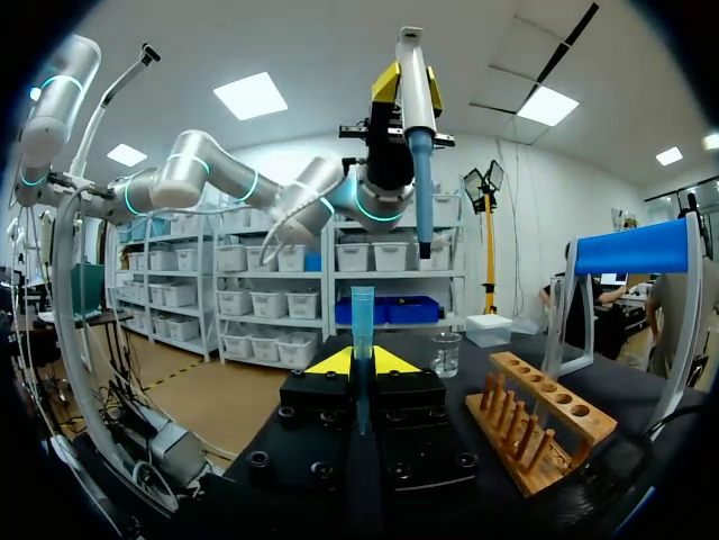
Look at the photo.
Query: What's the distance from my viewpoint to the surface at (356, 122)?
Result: 233 cm
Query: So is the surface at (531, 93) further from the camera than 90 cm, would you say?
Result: yes
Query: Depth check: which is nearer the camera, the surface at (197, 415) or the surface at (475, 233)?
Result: the surface at (197, 415)
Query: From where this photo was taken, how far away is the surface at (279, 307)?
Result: 202 cm
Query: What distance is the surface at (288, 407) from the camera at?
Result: 7 cm
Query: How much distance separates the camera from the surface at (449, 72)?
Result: 145 cm
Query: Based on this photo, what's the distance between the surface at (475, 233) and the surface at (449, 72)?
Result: 166 cm
